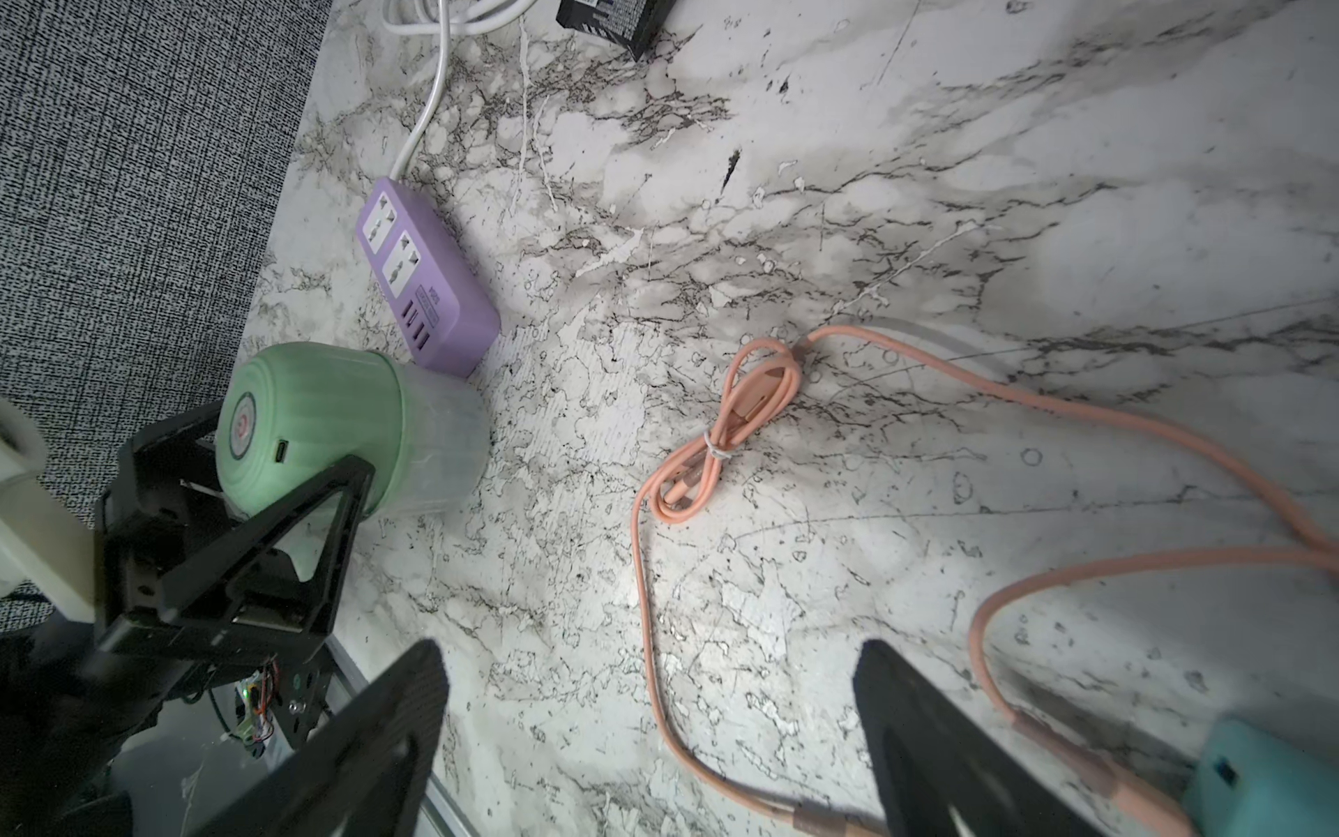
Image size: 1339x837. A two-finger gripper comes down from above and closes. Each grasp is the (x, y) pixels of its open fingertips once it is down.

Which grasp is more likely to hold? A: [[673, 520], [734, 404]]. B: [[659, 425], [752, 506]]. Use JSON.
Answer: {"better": "B", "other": "too_narrow"}

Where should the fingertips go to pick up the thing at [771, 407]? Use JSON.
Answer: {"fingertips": [[670, 433], [736, 507]]}

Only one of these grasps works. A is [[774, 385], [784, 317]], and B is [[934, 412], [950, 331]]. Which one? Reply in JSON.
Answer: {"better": "B", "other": "slips"}

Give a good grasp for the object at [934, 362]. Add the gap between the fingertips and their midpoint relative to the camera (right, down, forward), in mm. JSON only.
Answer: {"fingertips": [[932, 416], [955, 326]], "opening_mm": 31, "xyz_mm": [106, -12, 170]}

